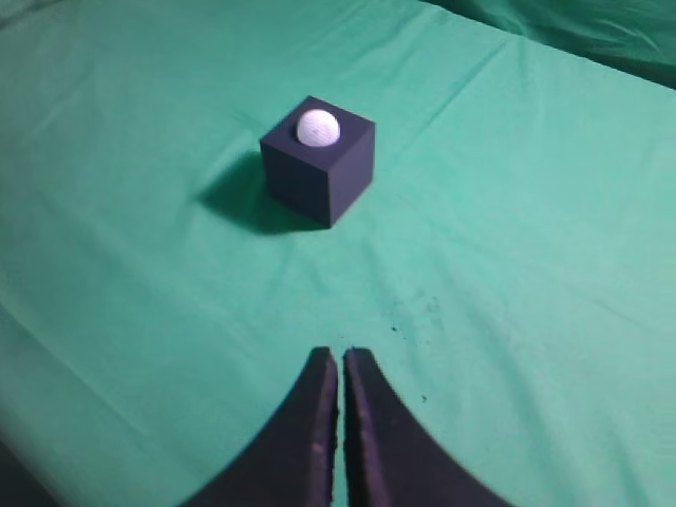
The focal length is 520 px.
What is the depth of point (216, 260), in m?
0.493
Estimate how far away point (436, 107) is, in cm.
64.4
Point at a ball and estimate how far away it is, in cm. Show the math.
Location: (318, 127)
Endpoints: (296, 128), (339, 128)
Size in pixels = 339 - 296 = 43 px
Physical size ≈ 4.0 cm
Depth = focal length * physical size / size in pixels = 520 * 4.0 / 43 = 48.4 cm
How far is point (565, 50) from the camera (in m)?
0.742
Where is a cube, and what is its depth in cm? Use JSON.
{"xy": [326, 175], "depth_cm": 46.3}
